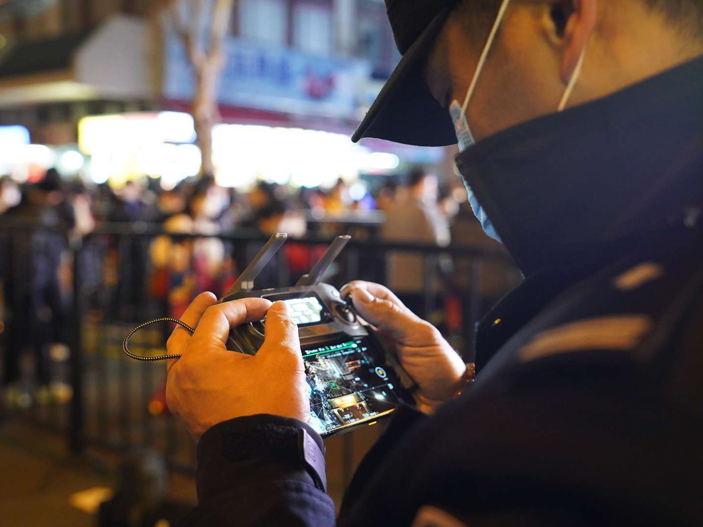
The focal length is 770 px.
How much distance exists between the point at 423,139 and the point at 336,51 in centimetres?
2249

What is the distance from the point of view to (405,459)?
2.48 ft

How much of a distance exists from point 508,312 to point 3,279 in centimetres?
558

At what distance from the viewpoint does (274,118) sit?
67.3 ft

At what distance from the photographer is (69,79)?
16727 mm

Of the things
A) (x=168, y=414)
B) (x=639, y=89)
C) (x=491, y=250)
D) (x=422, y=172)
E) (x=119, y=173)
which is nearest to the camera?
(x=639, y=89)

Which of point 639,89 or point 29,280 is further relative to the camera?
point 29,280

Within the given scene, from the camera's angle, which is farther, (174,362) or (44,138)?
(44,138)

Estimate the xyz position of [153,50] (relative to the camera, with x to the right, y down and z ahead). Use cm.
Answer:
(-463, -500, 1786)

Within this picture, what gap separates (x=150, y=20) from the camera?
18169 millimetres

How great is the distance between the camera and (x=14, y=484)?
15.1 ft

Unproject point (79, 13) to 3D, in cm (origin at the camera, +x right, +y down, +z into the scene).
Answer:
(-736, -676, 2065)

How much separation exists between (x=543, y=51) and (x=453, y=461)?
0.53m

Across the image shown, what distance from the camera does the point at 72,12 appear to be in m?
20.8

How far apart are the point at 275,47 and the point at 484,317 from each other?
20141 millimetres

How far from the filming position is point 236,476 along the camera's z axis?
3.46 feet

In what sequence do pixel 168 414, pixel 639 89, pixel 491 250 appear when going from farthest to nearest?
pixel 168 414
pixel 491 250
pixel 639 89

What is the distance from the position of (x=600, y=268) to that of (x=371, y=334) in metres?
0.80

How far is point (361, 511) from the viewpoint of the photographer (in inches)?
31.1

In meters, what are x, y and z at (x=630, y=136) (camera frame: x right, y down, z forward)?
(0.31, -0.14, 0.84)

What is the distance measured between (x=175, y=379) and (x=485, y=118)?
2.13 ft

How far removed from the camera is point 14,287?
571 cm

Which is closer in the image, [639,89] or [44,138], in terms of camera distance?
[639,89]
